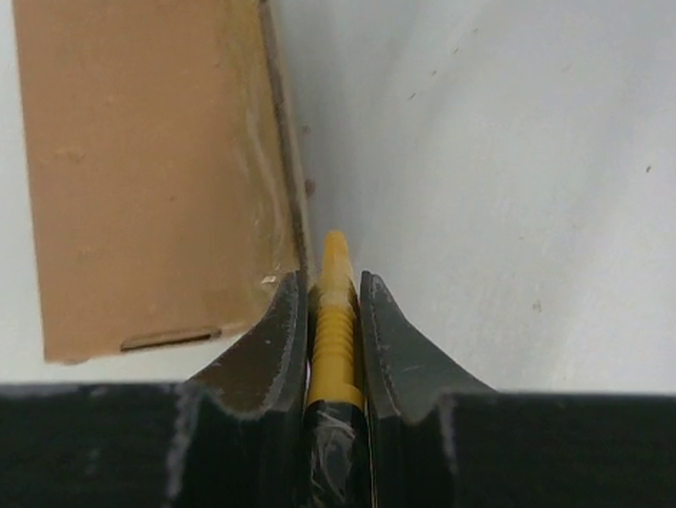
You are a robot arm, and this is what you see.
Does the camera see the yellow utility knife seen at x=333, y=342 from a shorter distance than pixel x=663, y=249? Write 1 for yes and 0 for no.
1

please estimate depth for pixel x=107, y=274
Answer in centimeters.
26.2 cm

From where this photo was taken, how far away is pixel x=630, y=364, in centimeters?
25.9 cm

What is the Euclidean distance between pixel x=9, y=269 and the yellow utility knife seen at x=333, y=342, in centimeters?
26.5 cm

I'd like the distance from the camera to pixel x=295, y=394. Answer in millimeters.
82 mm

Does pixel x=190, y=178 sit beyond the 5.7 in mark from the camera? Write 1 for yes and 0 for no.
1

